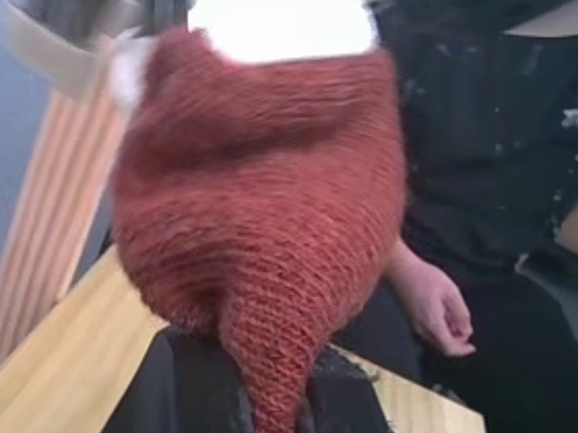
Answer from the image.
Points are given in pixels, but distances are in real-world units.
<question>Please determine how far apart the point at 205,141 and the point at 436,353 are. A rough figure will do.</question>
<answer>About 93 centimeters.</answer>
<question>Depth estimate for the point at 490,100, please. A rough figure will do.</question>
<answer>Estimated at 100 centimeters.</answer>
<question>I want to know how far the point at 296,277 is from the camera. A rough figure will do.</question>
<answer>The depth is 8 centimeters.</answer>
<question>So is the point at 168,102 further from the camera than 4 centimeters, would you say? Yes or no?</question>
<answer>Yes</answer>
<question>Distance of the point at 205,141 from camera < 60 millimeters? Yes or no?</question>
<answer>No</answer>
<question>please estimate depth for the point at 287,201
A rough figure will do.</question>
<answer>8 centimeters, roughly.</answer>
